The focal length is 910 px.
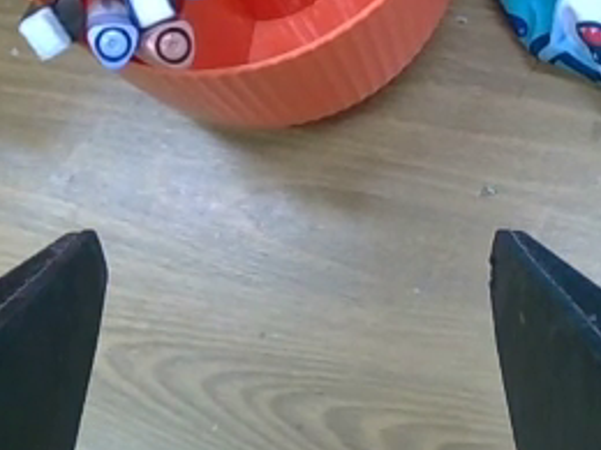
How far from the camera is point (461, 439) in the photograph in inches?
12.75

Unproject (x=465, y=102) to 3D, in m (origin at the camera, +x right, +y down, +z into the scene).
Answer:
(0.063, -0.047, 0.340)

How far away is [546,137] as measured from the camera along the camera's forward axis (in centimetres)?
33.2

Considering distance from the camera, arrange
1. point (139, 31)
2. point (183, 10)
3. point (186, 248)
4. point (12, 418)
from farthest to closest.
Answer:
point (186, 248) > point (183, 10) > point (139, 31) > point (12, 418)

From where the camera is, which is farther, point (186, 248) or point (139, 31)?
point (186, 248)

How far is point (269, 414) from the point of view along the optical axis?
338mm

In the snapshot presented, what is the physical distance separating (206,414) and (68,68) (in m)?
0.151

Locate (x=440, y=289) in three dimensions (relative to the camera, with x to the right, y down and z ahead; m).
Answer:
(0.051, 0.023, 0.332)

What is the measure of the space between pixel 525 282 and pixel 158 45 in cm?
13.0

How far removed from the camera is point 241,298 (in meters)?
0.347

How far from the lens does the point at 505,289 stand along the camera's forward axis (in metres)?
0.138

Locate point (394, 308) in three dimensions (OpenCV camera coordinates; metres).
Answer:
(0.034, 0.030, 0.335)

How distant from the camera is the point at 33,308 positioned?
0.382ft

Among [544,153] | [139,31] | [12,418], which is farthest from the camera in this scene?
[544,153]

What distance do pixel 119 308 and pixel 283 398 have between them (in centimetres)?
7.3

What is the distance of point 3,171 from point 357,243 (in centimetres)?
14.9

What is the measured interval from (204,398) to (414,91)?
0.457ft

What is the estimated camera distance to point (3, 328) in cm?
10.7

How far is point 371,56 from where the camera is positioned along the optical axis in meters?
0.284

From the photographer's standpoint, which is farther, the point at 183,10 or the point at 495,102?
the point at 495,102

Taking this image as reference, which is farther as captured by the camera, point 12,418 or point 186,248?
point 186,248

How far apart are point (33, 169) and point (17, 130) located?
19 millimetres

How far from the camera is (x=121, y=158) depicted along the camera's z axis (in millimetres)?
365
